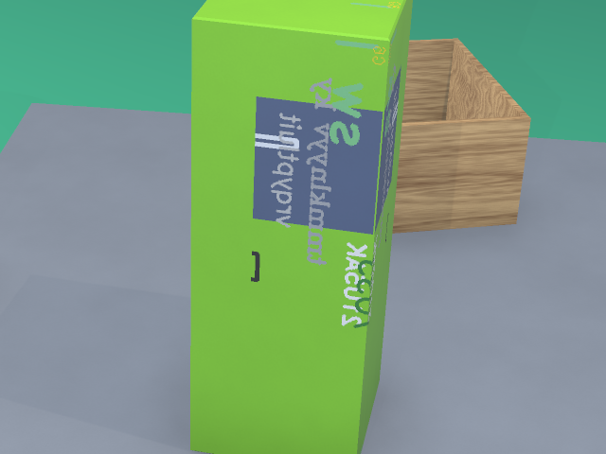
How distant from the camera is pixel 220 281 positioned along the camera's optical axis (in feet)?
1.742

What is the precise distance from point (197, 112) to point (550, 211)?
1.133 ft

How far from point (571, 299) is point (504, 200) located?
8.5cm

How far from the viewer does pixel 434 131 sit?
72.8cm

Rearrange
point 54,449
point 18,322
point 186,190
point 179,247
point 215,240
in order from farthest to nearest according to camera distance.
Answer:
point 186,190, point 179,247, point 18,322, point 54,449, point 215,240

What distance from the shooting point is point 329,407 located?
55.0 centimetres

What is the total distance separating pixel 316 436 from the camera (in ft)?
1.831

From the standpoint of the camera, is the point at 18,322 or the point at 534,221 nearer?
the point at 18,322

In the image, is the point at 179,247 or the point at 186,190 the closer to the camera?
the point at 179,247

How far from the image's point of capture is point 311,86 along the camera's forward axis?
48.3 centimetres

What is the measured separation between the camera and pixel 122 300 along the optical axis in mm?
680

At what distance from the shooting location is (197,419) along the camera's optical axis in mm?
566

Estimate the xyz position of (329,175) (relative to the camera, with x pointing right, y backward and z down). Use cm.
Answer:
(1.0, -49.9, -1.9)

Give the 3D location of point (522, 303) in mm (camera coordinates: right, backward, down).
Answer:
(115, -694, 40)

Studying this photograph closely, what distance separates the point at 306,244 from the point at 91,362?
0.164m

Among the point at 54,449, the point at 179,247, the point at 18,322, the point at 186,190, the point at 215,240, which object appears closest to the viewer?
the point at 215,240

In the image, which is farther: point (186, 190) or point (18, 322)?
point (186, 190)

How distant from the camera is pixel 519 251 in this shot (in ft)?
2.436

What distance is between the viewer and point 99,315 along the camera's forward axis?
666 mm

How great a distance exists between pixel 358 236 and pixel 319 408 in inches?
3.31

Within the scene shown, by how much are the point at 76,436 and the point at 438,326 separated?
19.5 centimetres

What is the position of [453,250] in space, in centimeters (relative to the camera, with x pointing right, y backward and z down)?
(8.4, -74.0, 1.3)

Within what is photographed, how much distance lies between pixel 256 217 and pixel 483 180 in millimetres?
267
